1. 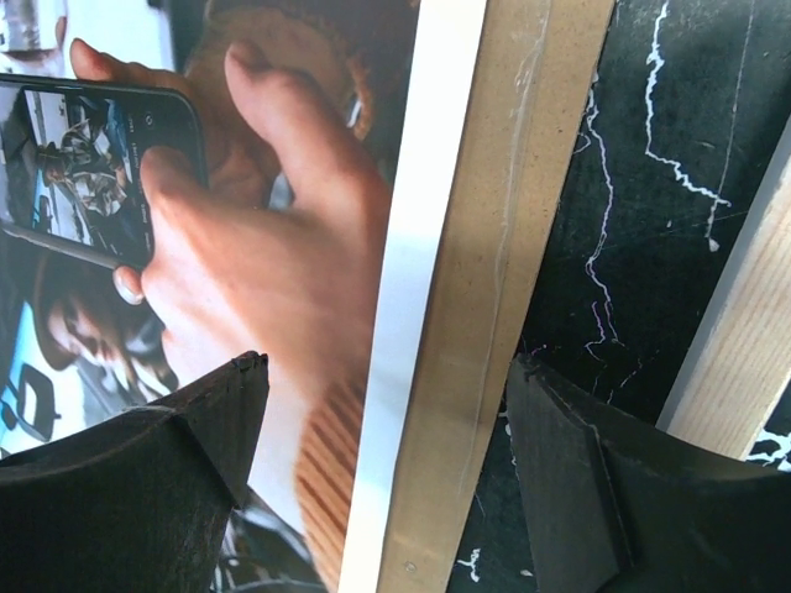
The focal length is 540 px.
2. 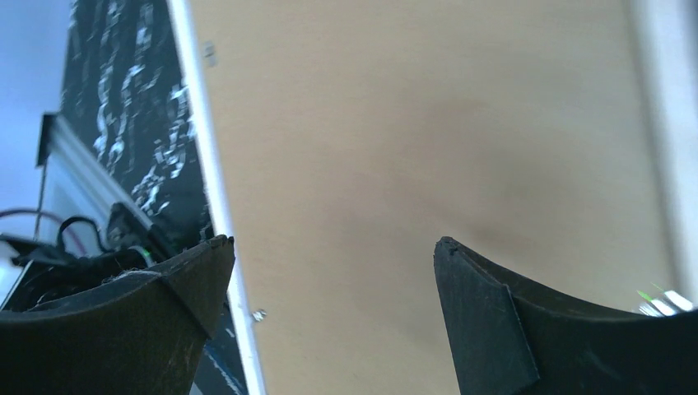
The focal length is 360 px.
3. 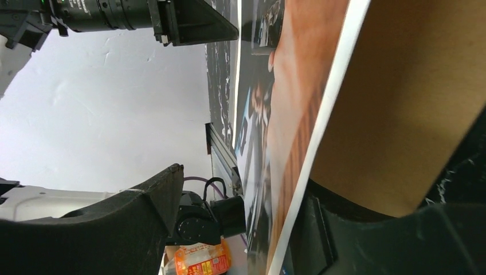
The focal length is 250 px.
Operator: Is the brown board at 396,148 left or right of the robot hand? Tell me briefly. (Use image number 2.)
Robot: Right, I think.
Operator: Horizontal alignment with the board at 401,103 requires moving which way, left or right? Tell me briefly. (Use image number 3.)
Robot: right
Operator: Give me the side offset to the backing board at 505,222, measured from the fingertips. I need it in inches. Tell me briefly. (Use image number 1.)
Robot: About 1.2 in to the right.
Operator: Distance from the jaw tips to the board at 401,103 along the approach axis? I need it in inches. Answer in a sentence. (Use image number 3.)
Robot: I'd say 0.7 in.
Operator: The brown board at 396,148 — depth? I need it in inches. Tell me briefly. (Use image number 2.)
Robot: Approximately 9.6 in.
